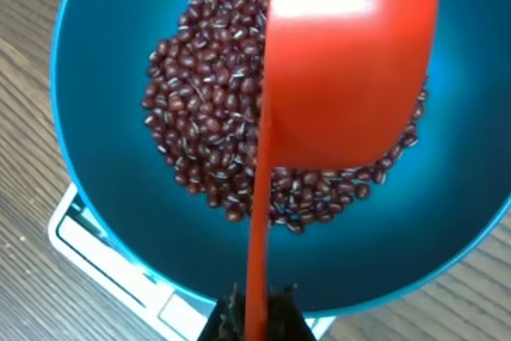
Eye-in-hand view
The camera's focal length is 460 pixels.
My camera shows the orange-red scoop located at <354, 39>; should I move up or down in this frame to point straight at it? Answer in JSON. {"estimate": "up"}
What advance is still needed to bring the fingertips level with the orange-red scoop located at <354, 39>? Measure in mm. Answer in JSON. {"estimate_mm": 21}
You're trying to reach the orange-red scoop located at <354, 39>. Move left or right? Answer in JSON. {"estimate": "right"}
